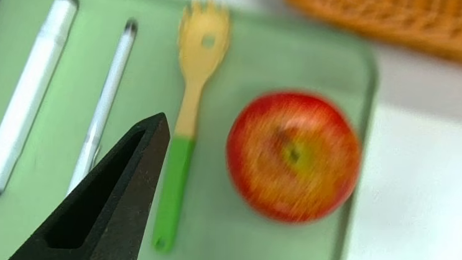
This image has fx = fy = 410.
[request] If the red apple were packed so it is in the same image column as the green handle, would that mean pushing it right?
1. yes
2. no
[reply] 2. no
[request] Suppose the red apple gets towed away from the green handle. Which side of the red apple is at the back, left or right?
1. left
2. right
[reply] 1. left
